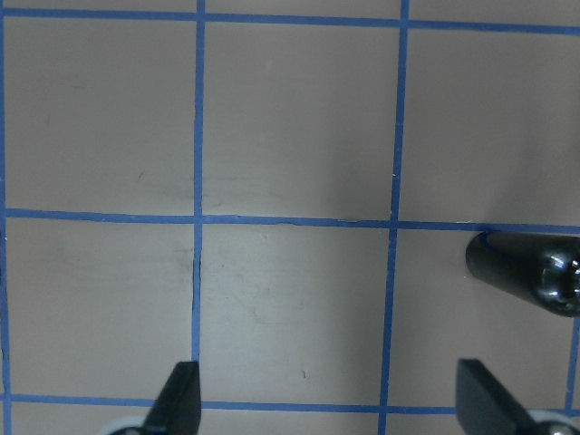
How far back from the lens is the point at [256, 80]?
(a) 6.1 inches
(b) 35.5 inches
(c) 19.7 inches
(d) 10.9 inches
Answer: (c)
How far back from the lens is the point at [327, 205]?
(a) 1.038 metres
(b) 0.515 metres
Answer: (b)
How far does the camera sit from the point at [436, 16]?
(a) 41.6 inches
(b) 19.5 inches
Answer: (b)
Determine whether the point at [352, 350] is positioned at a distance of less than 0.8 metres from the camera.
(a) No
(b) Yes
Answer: (b)
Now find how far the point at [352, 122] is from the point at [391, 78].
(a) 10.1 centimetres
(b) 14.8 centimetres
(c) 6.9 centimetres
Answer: (c)
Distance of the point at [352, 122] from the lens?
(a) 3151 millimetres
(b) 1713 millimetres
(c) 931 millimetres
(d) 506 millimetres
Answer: (d)
